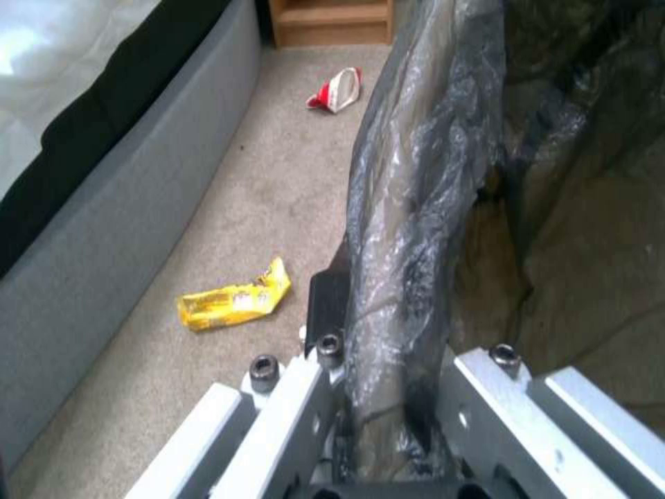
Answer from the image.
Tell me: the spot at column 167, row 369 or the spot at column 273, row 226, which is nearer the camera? The spot at column 167, row 369.
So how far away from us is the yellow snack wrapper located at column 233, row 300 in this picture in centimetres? 57.8 cm.
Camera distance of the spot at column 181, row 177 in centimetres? 69.8 cm.
